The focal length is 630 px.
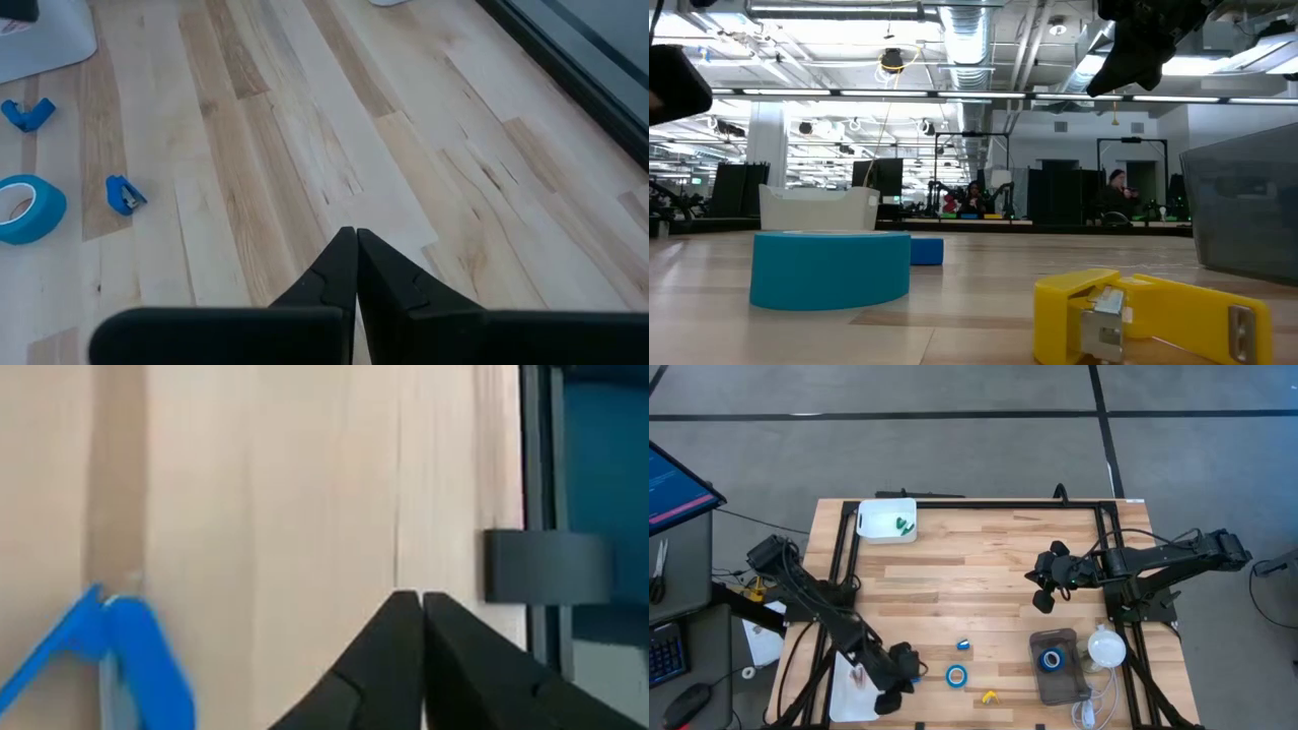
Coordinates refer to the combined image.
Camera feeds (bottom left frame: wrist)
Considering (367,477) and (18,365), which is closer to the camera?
(18,365)

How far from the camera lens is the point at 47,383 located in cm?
15.8

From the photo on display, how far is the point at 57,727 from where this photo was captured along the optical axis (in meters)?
0.157

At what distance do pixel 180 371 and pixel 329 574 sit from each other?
0.233ft

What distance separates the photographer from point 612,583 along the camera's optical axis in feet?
0.766

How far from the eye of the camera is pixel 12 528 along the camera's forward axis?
6.07 inches

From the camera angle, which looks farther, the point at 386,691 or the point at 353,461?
the point at 353,461

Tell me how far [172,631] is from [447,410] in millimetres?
113

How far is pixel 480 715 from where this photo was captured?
70mm

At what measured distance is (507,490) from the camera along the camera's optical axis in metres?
0.218

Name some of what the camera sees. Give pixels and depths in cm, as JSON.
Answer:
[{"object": "blue V-shaped staple remover", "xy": [149, 662], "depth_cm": 15.0}]

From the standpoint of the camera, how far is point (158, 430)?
0.556 ft

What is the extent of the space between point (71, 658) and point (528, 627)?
0.146m

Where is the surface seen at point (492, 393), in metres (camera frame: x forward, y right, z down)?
(0.218, 0.060, -0.055)

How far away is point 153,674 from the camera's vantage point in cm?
15.0

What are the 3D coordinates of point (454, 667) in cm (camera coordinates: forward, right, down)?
(8.0, 1.7, 1.5)

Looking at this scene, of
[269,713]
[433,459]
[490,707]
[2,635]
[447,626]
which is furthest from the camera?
[433,459]
